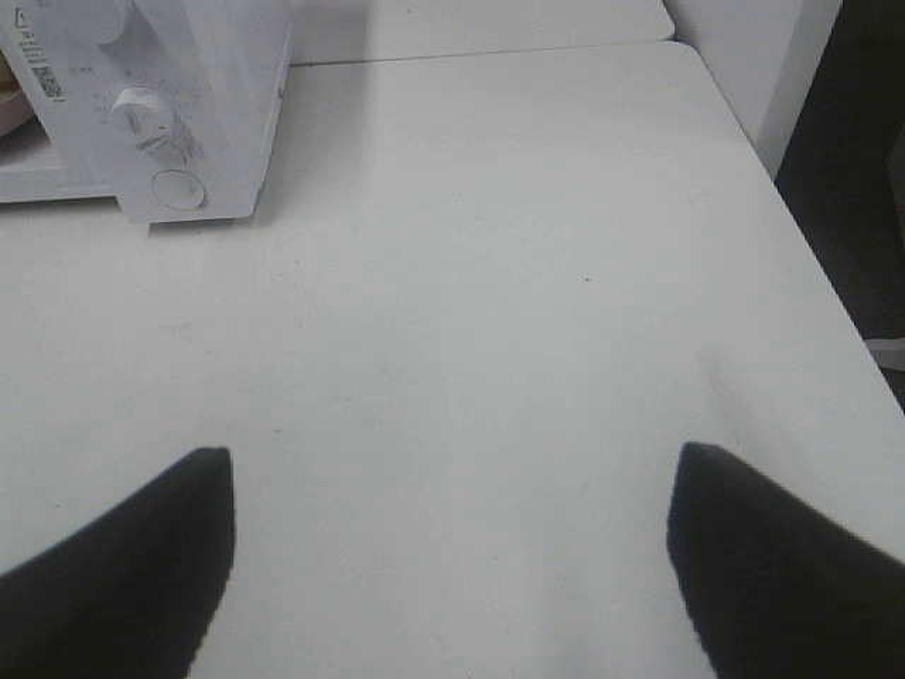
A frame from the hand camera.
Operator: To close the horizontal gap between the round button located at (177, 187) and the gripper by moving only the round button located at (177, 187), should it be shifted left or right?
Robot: Right.
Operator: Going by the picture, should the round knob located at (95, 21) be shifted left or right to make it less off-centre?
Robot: Right.
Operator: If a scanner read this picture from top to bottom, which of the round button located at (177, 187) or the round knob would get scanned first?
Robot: The round knob.
